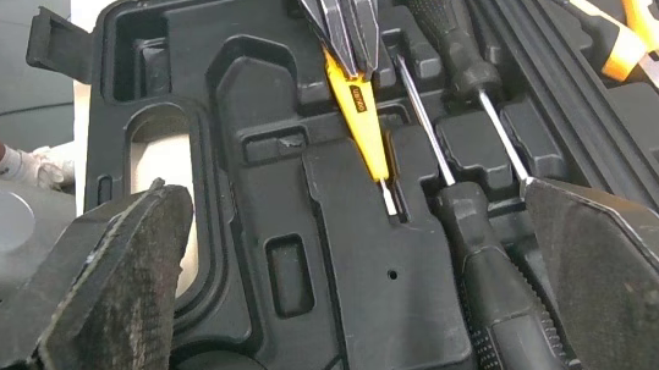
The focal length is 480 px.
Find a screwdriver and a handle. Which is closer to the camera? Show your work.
Screwdriver: pixel (515, 333), depth ≈ 14.4 cm
Handle: pixel (437, 4), depth ≈ 22.0 cm
Depths: 14.4 < 22.0
Answer: screwdriver
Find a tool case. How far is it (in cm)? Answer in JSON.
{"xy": [319, 319], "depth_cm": 16.3}
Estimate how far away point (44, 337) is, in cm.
5.2
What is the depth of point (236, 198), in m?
0.188
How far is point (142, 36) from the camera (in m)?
0.241
